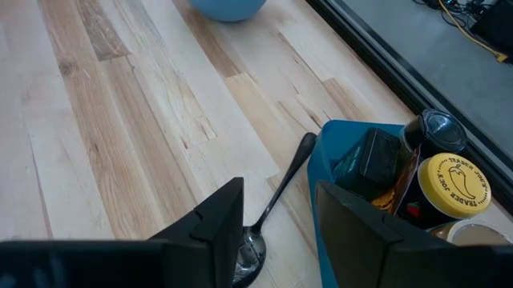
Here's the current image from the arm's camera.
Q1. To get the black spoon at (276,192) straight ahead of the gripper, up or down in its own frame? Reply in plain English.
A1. In the gripper frame, the vertical direction toward the black spoon at (276,192) is down.

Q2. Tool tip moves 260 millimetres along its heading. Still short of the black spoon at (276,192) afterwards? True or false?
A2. false

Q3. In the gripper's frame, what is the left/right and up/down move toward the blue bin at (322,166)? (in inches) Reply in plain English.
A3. The sideways and vertical offset from the gripper's axis to the blue bin at (322,166) is 2.0 inches to the right and 1.9 inches down.

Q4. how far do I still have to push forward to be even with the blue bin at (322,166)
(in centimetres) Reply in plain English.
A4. Depth-wise, along the approach, the blue bin at (322,166) lies in front of the fingers by 12.3 centimetres.

